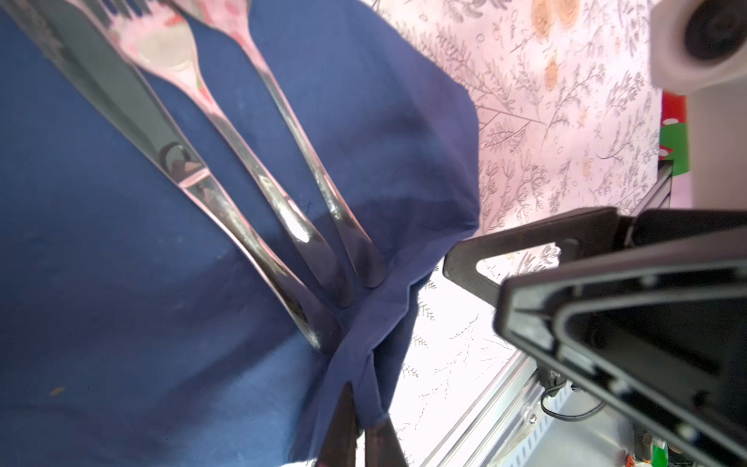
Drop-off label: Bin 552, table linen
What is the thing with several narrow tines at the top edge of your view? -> It is a shiny metal fork.
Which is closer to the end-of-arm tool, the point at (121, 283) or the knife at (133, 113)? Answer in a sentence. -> My pick is the point at (121, 283).
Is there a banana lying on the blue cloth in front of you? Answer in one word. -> No
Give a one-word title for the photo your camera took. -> Cutlery
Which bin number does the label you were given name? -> Bin 552
